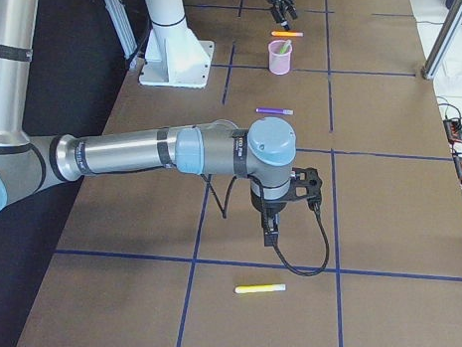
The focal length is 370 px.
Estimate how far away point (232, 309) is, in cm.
95.0
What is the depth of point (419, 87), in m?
1.412
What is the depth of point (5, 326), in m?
1.006
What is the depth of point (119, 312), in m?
0.947
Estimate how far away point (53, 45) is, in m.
1.082
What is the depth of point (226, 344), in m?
0.905
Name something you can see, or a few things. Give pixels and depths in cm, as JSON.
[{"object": "yellow highlighter pen", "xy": [249, 287], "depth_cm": 97.2}, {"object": "orange highlighter pen", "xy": [275, 33], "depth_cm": 160.4}, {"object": "white pillar with base", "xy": [175, 57], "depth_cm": 138.3}, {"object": "pink mesh pen holder", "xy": [279, 56], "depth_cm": 138.2}, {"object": "white tissue paper", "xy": [451, 67], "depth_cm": 162.3}, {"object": "purple highlighter pen", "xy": [284, 111], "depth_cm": 133.5}]
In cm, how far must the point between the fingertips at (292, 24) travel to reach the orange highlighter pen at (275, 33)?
27.0
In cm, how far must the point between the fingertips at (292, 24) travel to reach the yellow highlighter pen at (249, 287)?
92.5
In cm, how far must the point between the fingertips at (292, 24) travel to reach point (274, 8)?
11.8
